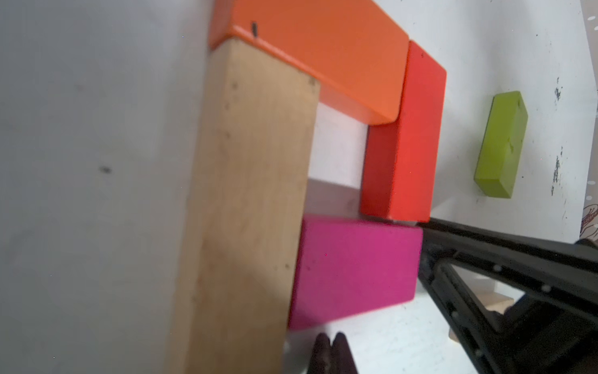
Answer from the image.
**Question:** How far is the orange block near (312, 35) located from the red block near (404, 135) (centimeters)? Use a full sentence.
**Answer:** The 3D distance between the orange block near (312, 35) and the red block near (404, 135) comes to 4.6 cm.

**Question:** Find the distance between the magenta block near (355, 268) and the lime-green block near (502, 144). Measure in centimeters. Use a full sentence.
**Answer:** The real-world distance between the magenta block near (355, 268) and the lime-green block near (502, 144) is approximately 14.2 cm.

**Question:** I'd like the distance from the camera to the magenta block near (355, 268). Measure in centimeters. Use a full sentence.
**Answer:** The range from the camera to the magenta block near (355, 268) is 8.5 cm.

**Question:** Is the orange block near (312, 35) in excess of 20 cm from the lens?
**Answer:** No.

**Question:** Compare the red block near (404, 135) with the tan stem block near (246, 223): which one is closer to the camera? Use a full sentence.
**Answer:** Comparing the red block near (404, 135) with the tan stem block near (246, 223), the nearer to the camera is the tan stem block.

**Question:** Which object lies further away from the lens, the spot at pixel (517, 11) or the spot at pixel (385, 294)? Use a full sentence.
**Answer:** Comparing the spot at pixel (385, 294) and the spot at pixel (517, 11), the more distant object is the spot at pixel (517, 11).

